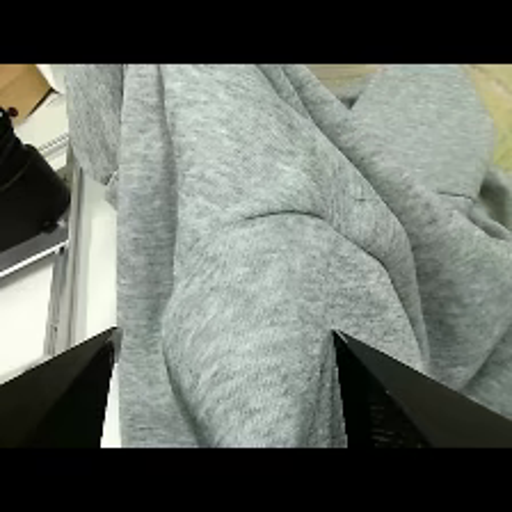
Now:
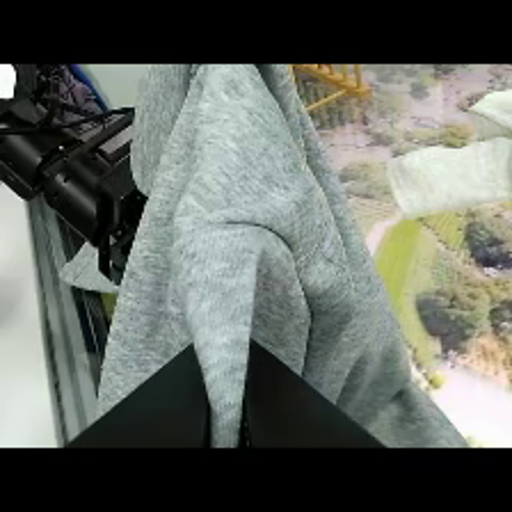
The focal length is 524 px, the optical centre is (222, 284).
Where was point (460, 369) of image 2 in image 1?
out of view
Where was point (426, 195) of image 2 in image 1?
out of view
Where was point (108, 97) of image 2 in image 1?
out of view
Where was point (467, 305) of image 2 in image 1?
out of view
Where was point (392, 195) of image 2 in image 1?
out of view
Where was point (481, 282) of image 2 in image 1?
out of view
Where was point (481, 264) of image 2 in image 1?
out of view
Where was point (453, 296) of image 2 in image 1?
out of view
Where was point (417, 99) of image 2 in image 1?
out of view
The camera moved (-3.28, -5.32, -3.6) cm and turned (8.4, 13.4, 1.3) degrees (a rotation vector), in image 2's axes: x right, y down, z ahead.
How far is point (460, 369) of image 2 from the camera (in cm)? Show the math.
Same point in image 1: out of view, so can't triangulate
Depth ≈ 42.9 cm
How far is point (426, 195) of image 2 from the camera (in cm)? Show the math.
Same point in image 1: out of view, so can't triangulate
Depth ≈ 58.6 cm
